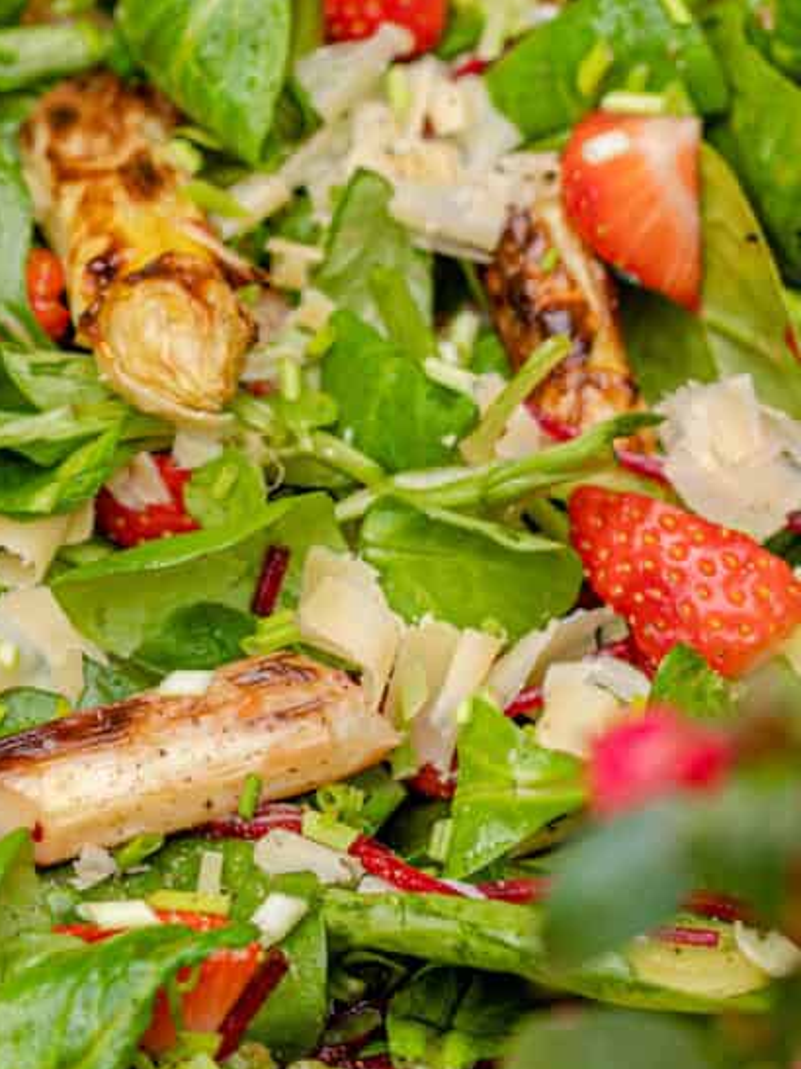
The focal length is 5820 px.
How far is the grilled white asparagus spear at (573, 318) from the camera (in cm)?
78.2
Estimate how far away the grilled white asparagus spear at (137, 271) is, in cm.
78.2
